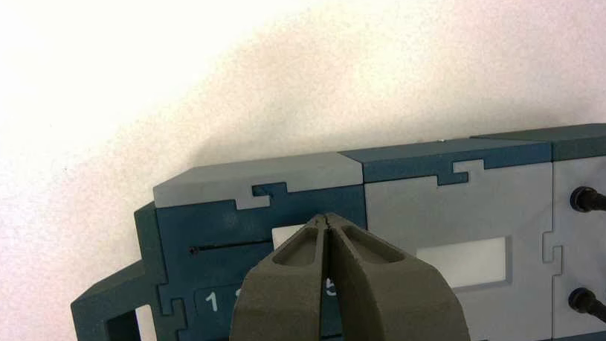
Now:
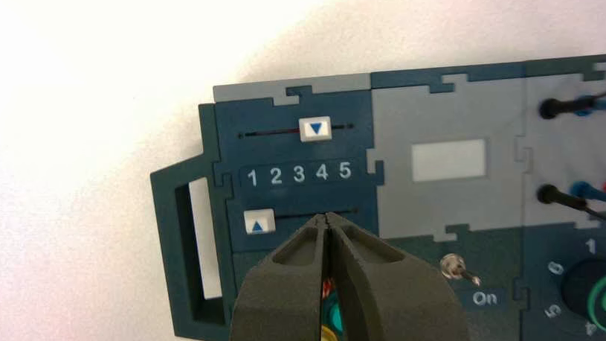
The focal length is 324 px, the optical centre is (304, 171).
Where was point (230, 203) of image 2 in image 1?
[183, 335]
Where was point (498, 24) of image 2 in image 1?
[503, 73]
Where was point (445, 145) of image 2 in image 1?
[458, 248]
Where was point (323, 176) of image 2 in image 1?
hidden
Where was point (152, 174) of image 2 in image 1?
[72, 305]
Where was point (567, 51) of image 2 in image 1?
[579, 102]
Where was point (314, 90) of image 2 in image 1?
[290, 188]
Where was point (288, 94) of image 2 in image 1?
[255, 194]
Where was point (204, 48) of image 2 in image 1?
[153, 106]
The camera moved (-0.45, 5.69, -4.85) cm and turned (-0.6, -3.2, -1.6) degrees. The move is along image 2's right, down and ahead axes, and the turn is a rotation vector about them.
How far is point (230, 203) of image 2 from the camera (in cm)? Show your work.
Same point in image 1: (183, 335)
Lens distortion: small
Without the rotation = (183, 335) rotated by (0.6, 3.2, 1.6) degrees = (199, 325)
Disparity in y = 325 - 203 = 122 px
Pixels from centre = 325 - 171 = 154 px
Depth = (focal length · move down - pixels from centre · move ahead) / disparity = (324 · 5.69 - 154 · (-4.85)) / 122 = (1843.56 - (-746.9)) / 122 = 2590.46 / 122 = 21.2 cm
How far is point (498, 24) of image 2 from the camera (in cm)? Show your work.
Same point in image 1: (503, 73)
Lens distortion: small
Without the rotation = (503, 73) rotated by (0.6, 3.2, 1.6) degrees = (532, 72)
Disparity in y = 72 - 24 = 48 px
Pixels from centre = 72 - 171 = -99 px
Depth = (focal length · move down - pixels from centre · move ahead) / disparity = (324 · 5.69 - (-99) · (-4.85)) / 48 = (1843.56 - 480.15) / 48 = 1363.41 / 48 = 28.4 cm
